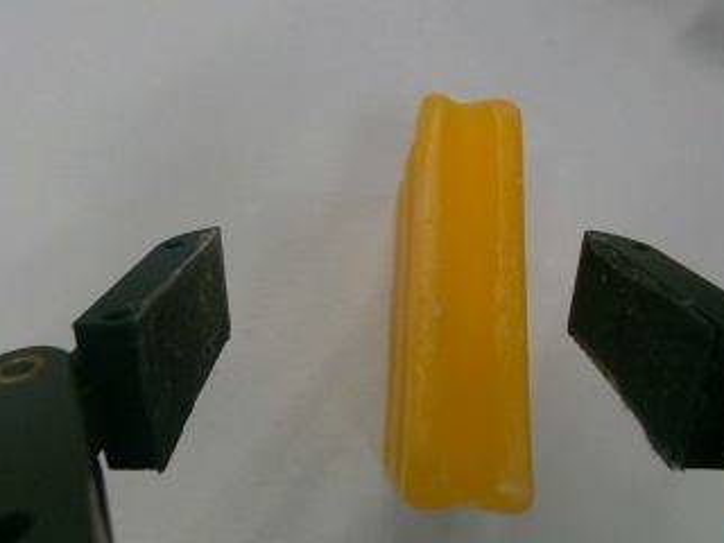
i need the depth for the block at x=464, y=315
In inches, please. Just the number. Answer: 4.8
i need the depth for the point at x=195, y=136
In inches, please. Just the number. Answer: 8.0
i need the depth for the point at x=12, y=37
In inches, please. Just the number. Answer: 8.5
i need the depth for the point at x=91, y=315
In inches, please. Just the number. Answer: 2.8
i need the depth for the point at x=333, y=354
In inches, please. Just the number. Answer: 7.1
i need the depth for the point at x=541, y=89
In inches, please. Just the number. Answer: 8.5
